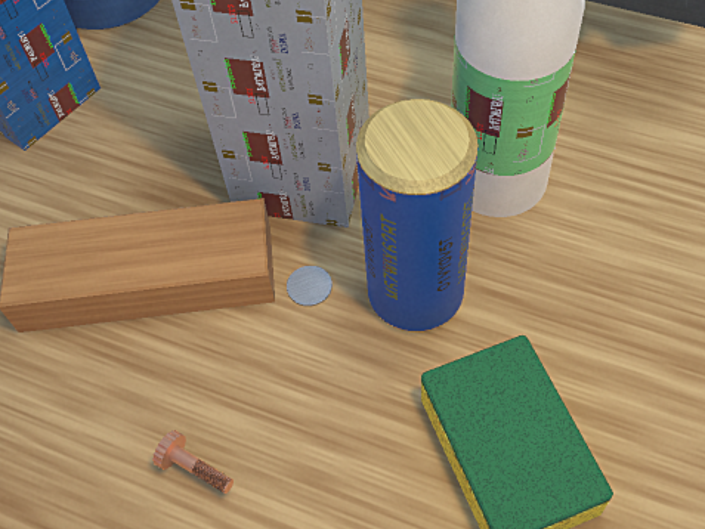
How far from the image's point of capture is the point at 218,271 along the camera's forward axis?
476 mm

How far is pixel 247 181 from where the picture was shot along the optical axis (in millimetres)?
504

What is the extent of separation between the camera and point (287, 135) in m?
0.461

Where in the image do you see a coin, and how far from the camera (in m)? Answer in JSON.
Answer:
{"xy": [309, 285], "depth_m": 0.503}

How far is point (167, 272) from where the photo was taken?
47.8 cm

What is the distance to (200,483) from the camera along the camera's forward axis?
44.9cm

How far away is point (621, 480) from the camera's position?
1.437 ft

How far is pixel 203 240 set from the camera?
48.7 cm

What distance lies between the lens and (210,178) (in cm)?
55.0

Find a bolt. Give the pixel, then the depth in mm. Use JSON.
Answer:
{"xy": [184, 458], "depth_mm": 443}

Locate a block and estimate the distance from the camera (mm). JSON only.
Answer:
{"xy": [138, 265], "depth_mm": 481}
